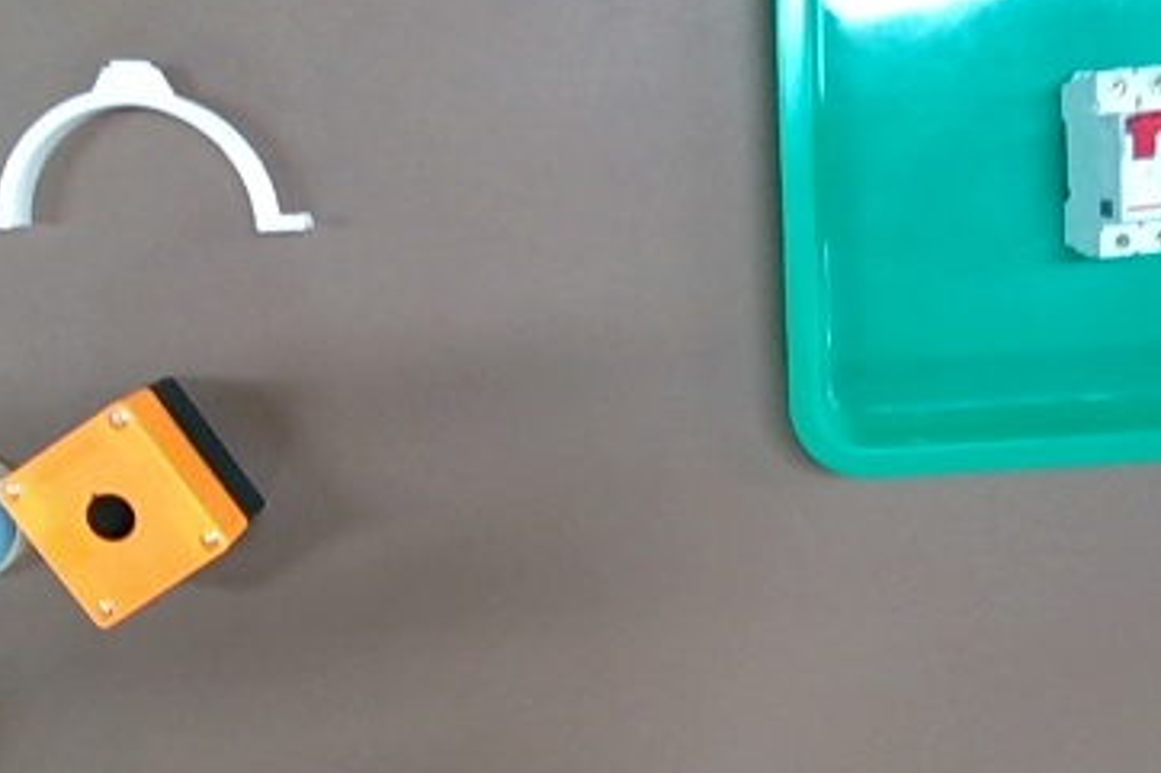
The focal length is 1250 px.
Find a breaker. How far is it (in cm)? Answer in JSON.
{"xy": [1140, 165], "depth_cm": 49.6}
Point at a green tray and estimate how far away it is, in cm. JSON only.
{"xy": [931, 290], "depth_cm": 57.3}
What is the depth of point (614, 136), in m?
0.558
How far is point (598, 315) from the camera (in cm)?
57.6
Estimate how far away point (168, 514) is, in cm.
52.9
